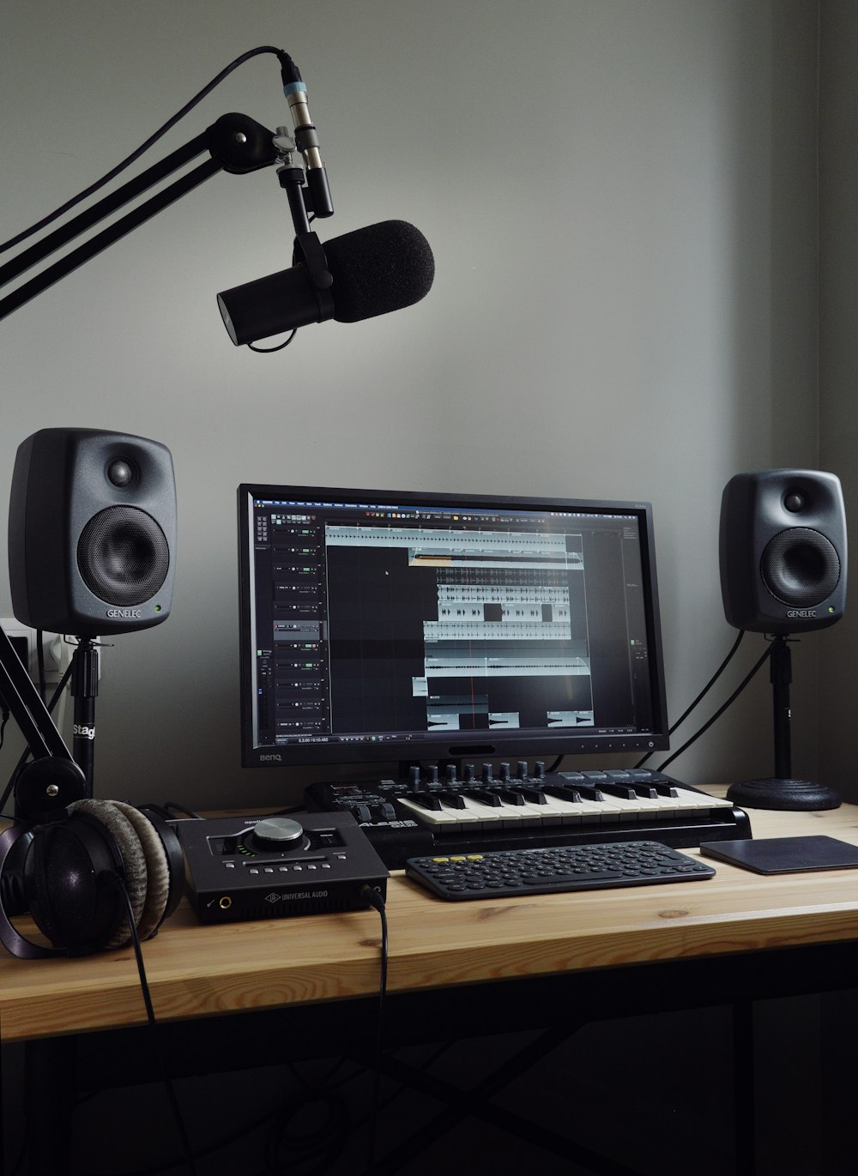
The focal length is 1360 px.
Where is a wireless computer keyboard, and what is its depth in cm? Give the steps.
Position in the image: (553, 869)
Edges: (410, 877), (711, 867)
Span in pixels = sqrt((711 - 410)^2 + (877 - 867)^2) = 301 px
Real span: about 27.1 cm
Depth = focal length * real span / span in pixels = 1360 * 27.1 / 301 = 122.4 cm
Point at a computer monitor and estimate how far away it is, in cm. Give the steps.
Position in the image: (446, 626)
Edges: (241, 622), (658, 633)
Span in pixels = sqrt((658 - 241)^2 + (633 - 622)^2) = 417 px
Real span: about 47.1 cm
Depth = focal length * real span / span in pixels = 1360 * 47.1 / 417 = 153.6 cm
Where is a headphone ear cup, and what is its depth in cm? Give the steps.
Position in the image: (127, 858)
Edges: (105, 801), (129, 942)
Span in pixels = sqrt((129 - 105)^2 + (942 - 801)^2) = 143 px
Real span: about 11.0 cm
Depth = focal length * real span / span in pixels = 1360 * 11.0 / 143 = 104.6 cm
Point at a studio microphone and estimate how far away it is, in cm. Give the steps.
Position in the image: (333, 284)
Edges: (225, 319), (430, 250)
Span in pixels = sqrt((430 - 225)^2 + (319 - 250)^2) = 216 px
Real span: about 19.1 cm
Depth = focal length * real span / span in pixels = 1360 * 19.1 / 216 = 120.3 cm
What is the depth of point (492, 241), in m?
1.779
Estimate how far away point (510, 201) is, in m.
1.789
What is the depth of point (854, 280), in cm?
184.7
